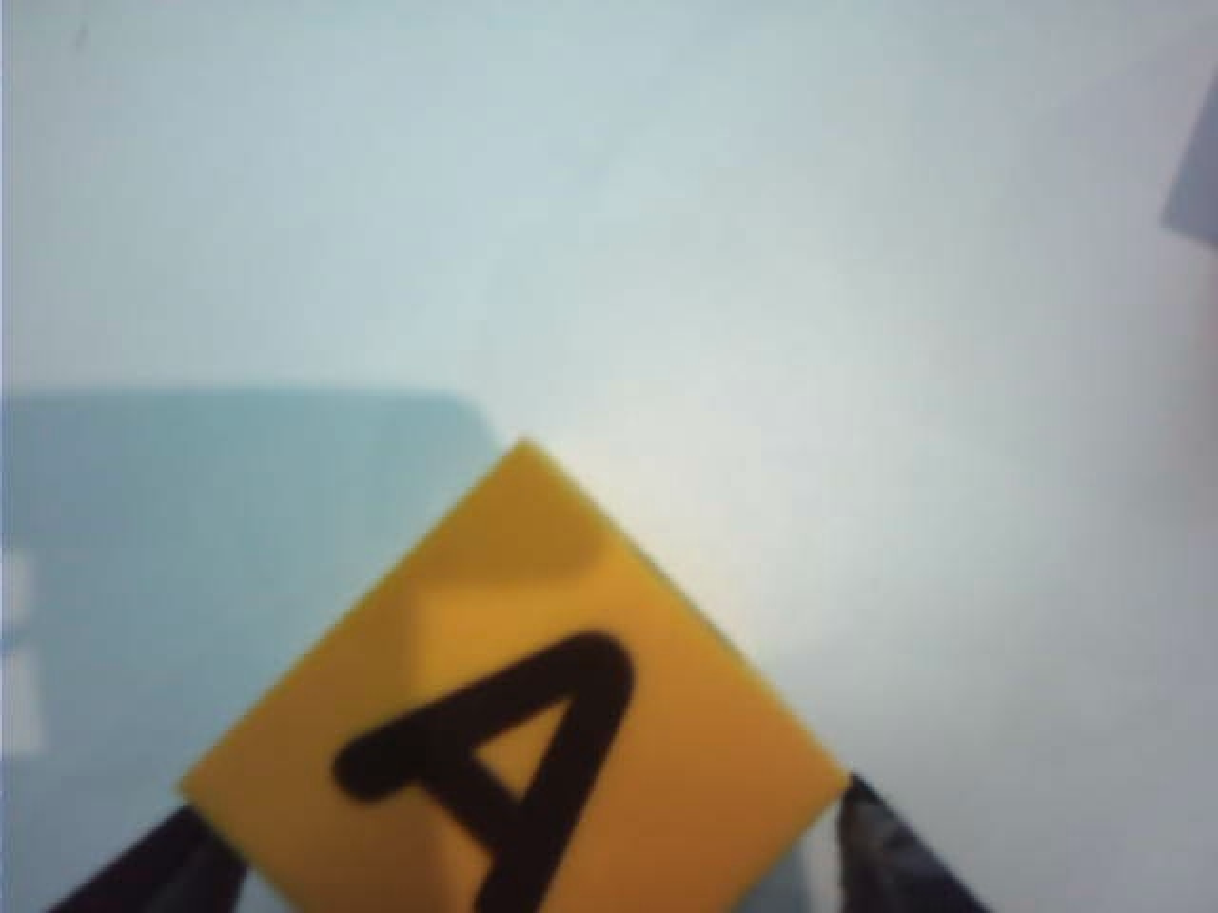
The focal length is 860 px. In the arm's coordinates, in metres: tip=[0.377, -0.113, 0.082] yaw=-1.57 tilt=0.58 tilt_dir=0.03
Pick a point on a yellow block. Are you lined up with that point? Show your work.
Yellow block: pixel (522, 731)
Going straight down, the gripper lands at: (540, 804)
Offset right in the image ≈ -0.001 m
Offset up in the image ≈ 0.010 m
Image right, in the arm's axes = (cos(yaw), sin(yaw)) = (cos(-1.57), sin(-1.57)) = (0.001, -1.000)
Image up, in the arm's axes = (-sin(yaw), cos(yaw)) = (1.000, 0.001)
Move = offset right * image right + offset up * image up = -0.001 * (0.001, -1.000) + 0.010 * (1.000, 0.001) = (0.010, 0.001) m
Target = tip + move = (0.377, -0.113) + (0.010, 0.001) = (0.387, -0.112) m
Length of the move = sqrt(0.010^2 + 0.001^2) = 0.010 m
Lined up (within 0.02 m)? 0.010 < 0.02, so yes
